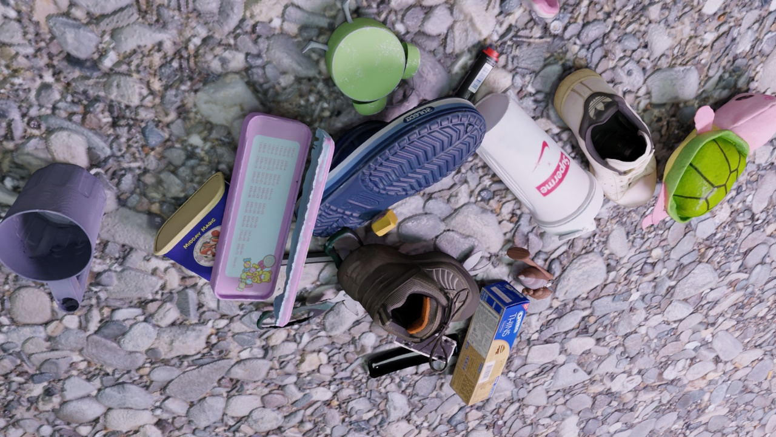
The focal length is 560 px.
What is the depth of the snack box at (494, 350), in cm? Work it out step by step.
Edges: (509, 283), (465, 404)
True size across the view ≈ 20.0 cm
Apparent size = √((509 - 465)² + (404 - 283)²) = 129 px
Distance = focal length · true size / apparent size = 560 · 20.0 / 129 = 86.8 cm
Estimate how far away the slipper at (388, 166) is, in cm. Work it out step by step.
Edges: (315, 222), (485, 123)
True size across the view ≈ 22.2 cm
Apparent size = √((485 - 315)² + (222 - 123)²) = 197 px
Distance = focal length · true size / apparent size = 560 · 22.2 / 197 = 63.1 cm
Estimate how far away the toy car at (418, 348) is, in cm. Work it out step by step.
Edges: (389, 335), (450, 357)
True size across the view ≈ 9.9 cm
Apparent size = √((450 - 389)² + (357 - 335)²) = 65 px
Distance = focal length · true size / apparent size = 560 · 9.9 / 65 = 85.3 cm
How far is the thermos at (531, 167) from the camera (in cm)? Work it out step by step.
Edges: (475, 105), (594, 218)
True size across the view ≈ 20.6 cm
Apparent size = √((594 - 475)² + (218 - 105)²) = 164 px
Distance = focal length · true size / apparent size = 560 · 20.6 / 164 = 70.3 cm
